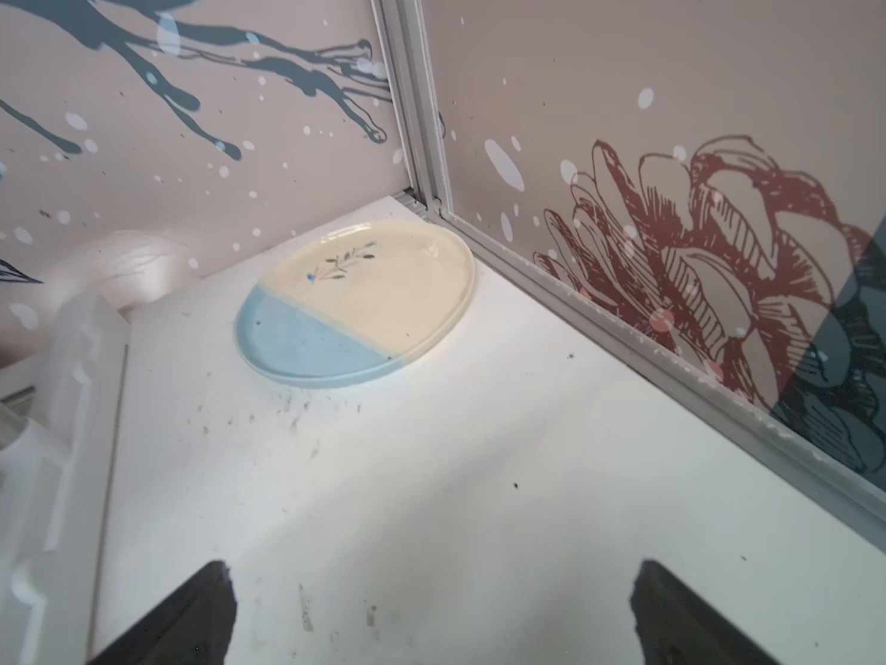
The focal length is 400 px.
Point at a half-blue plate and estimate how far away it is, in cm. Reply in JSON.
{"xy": [353, 302], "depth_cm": 33.9}
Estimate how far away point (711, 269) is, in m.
0.255
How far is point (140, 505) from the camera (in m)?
0.246
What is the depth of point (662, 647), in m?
0.083
